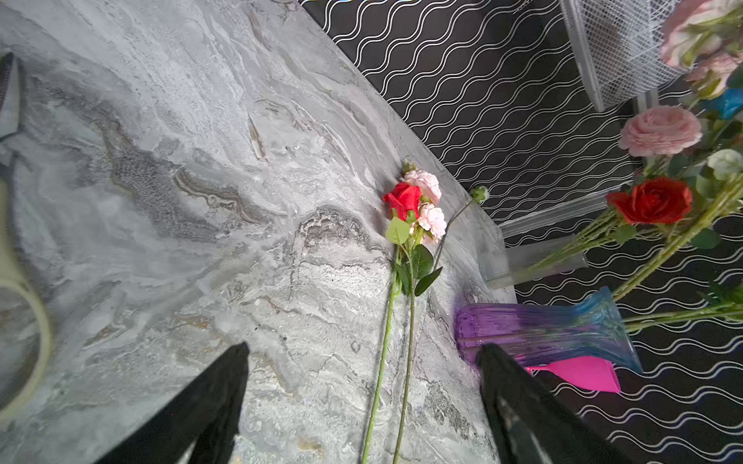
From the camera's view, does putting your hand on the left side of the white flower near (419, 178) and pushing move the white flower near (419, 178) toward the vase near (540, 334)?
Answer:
Yes.
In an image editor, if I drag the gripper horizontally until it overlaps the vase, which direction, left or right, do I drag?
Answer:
Right.
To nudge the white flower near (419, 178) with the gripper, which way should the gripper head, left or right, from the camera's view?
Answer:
Right.
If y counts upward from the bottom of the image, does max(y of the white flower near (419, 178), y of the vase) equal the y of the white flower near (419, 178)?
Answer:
Yes.
